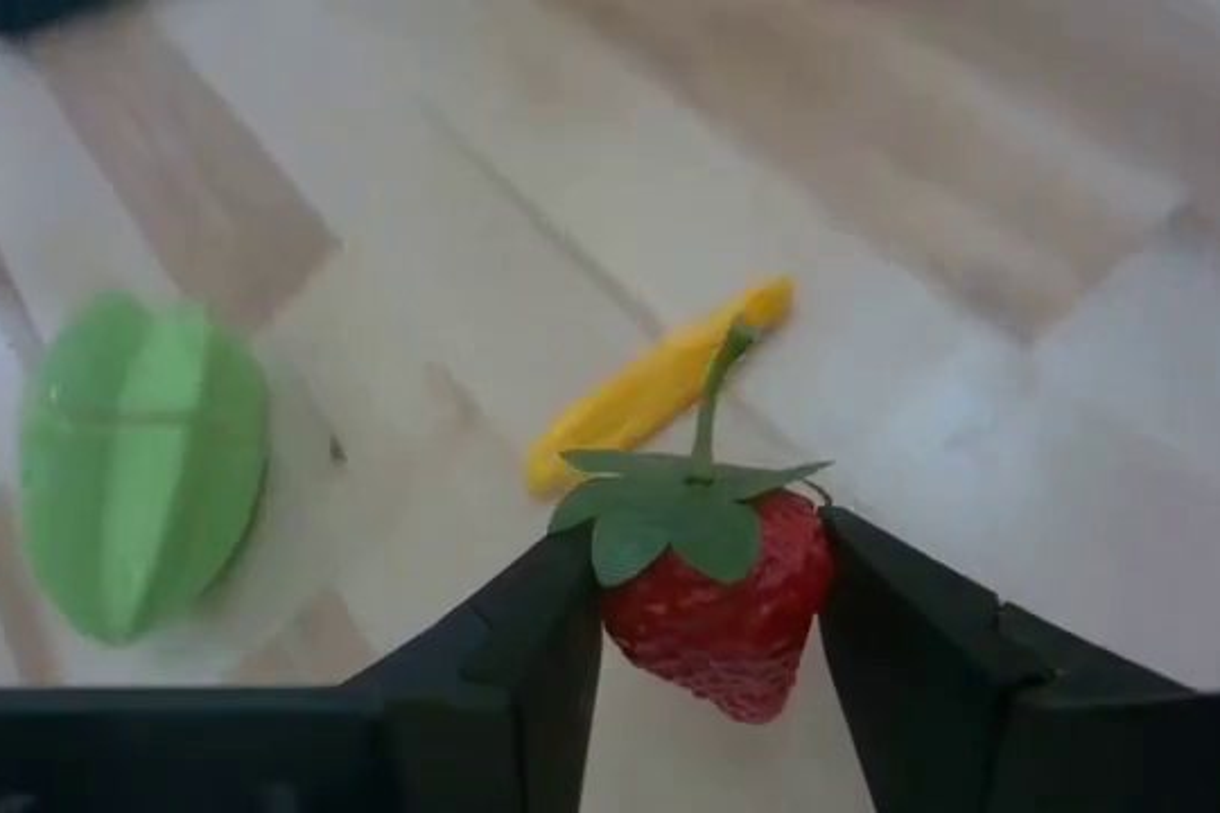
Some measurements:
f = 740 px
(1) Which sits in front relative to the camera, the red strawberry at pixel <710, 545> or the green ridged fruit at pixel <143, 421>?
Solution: The red strawberry
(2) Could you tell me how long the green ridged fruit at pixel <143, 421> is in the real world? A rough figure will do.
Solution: 0.07 metres
